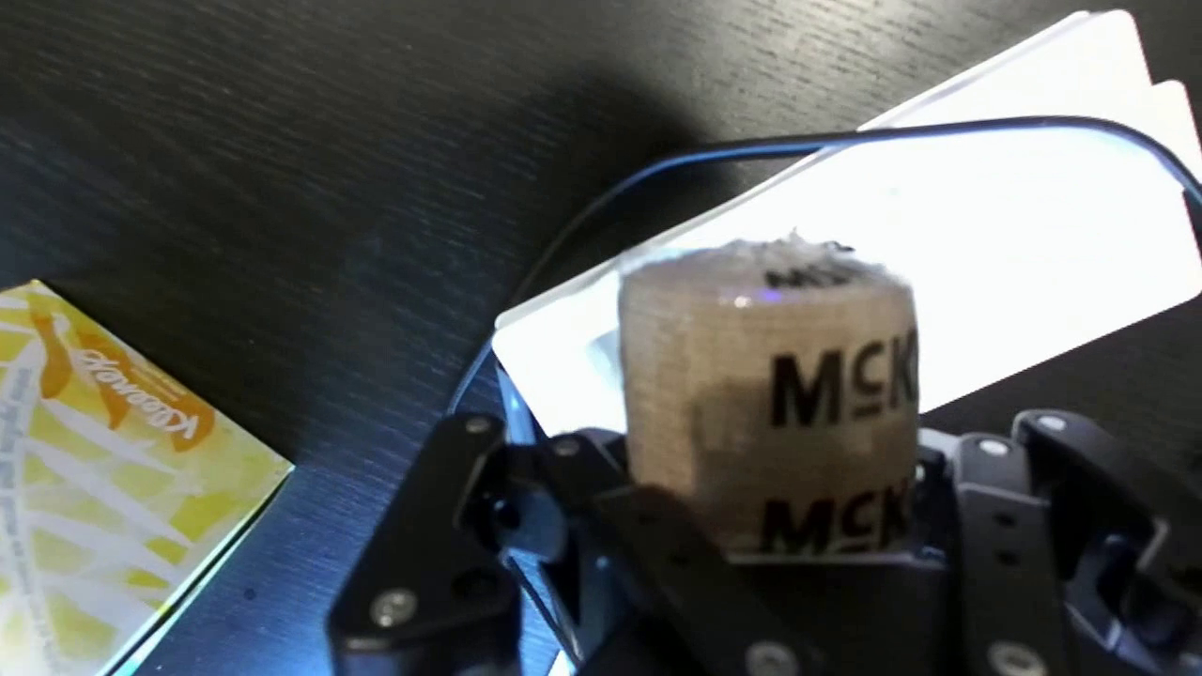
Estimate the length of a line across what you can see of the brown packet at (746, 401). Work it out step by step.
Real span: about 5.0 cm
Edge pixels: (625, 406), (918, 394)
Apparent span = sqrt((918 - 625)^2 + (406 - 394)^2) = 293 px
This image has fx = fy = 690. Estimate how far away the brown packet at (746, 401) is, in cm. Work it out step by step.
Distance = focal length * real span / apparent span = 690 * 5.0 / 293 = 11.8 cm
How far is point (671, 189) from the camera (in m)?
0.230
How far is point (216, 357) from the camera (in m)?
0.256
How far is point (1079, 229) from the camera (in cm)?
21.6
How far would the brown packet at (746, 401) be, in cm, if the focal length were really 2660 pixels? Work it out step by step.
Distance = focal length * real span / apparent span = 2660 * 5.0 / 293 = 45.4 cm
